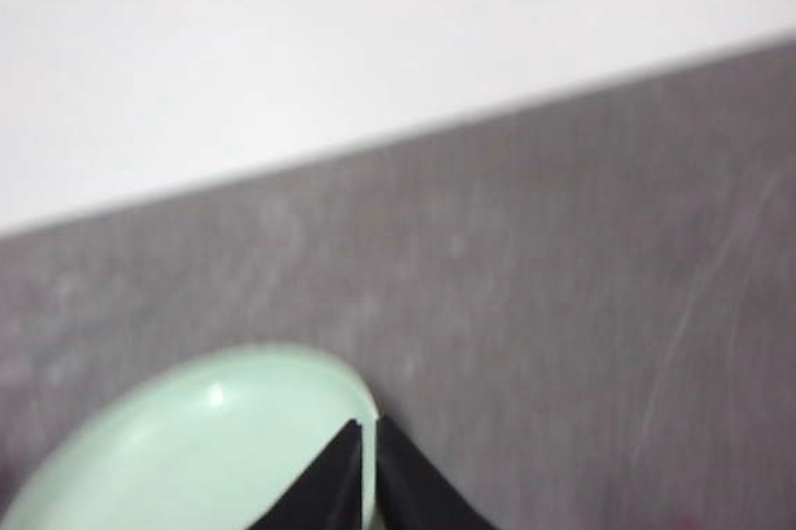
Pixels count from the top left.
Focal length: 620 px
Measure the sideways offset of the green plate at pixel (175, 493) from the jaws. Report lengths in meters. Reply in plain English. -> Compared with the fingertips, the green plate at pixel (175, 493) sits off to the side by 0.103 meters left.
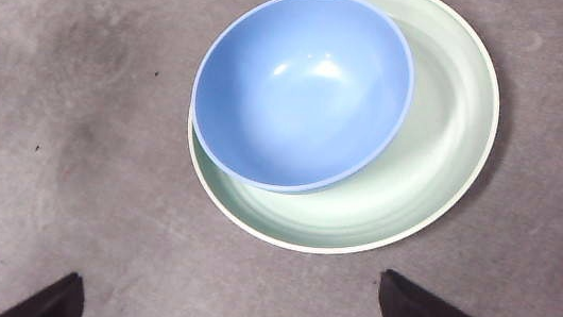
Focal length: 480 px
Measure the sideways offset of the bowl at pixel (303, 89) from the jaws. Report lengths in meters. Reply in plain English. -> Compared with the fingertips, the bowl at pixel (303, 89) sits off to the side by 0.053 meters right.
